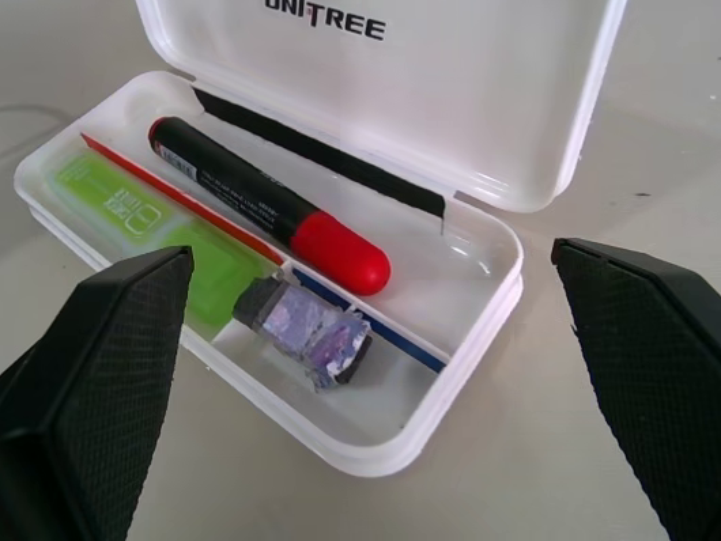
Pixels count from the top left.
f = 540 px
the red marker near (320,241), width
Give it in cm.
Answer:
around 1.8 cm
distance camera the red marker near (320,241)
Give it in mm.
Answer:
around 183 mm
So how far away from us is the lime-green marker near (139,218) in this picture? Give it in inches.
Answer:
around 8.2 in
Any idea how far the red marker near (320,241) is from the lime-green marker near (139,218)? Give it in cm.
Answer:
around 7.6 cm
